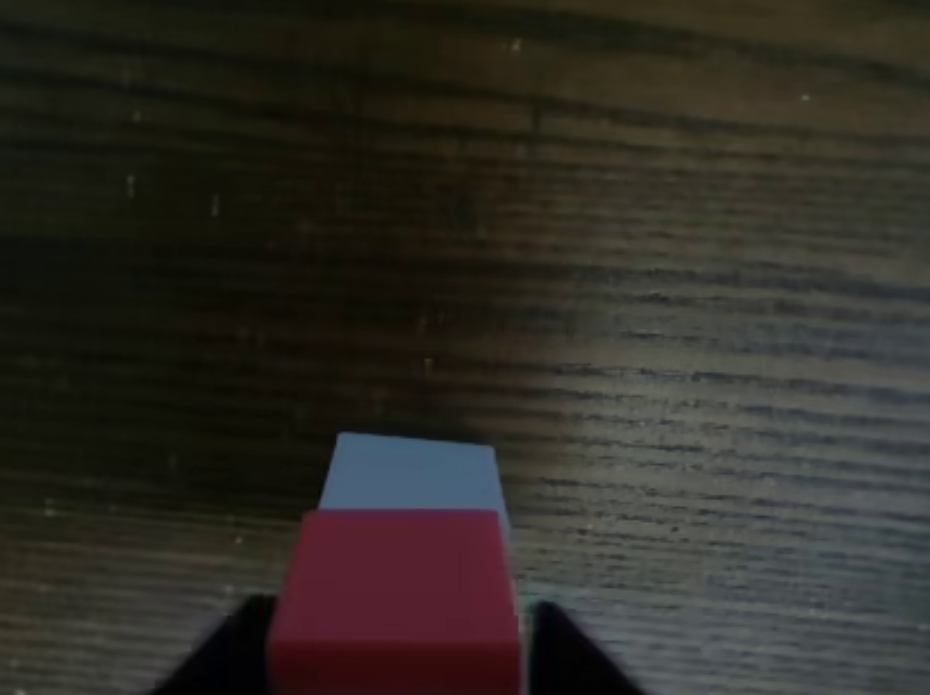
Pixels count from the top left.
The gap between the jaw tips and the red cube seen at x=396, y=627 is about 2.8 centimetres.
